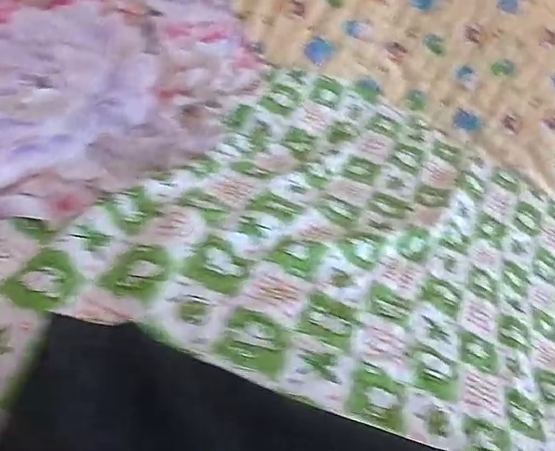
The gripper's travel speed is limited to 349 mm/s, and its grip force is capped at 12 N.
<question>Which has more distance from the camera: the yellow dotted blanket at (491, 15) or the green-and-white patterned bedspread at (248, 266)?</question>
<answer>Of the green-and-white patterned bedspread at (248, 266) and the yellow dotted blanket at (491, 15), the one farther from the camera is the yellow dotted blanket.</answer>
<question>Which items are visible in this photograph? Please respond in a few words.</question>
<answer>Three patterned fabrics and a plain black object</answer>
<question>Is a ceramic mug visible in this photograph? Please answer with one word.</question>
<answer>No</answer>
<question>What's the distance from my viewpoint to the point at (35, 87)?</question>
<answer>The point at (35, 87) lies at roughly 313 millimeters from the camera.</answer>
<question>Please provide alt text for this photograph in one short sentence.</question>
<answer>Fabrics in floral, green-and-white and dotted patterns lie together beside a dark object.</answer>
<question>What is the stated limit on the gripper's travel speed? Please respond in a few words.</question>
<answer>349 mm/s</answer>
